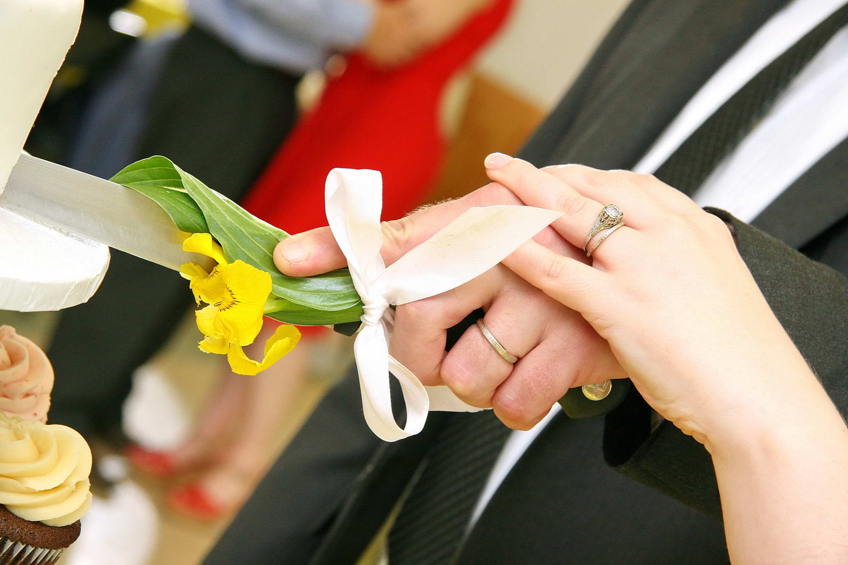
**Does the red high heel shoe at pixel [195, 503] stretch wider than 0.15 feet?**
Yes.

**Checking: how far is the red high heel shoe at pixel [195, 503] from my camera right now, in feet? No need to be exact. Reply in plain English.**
The camera sees the red high heel shoe at pixel [195, 503] at a depth of 9 feet.

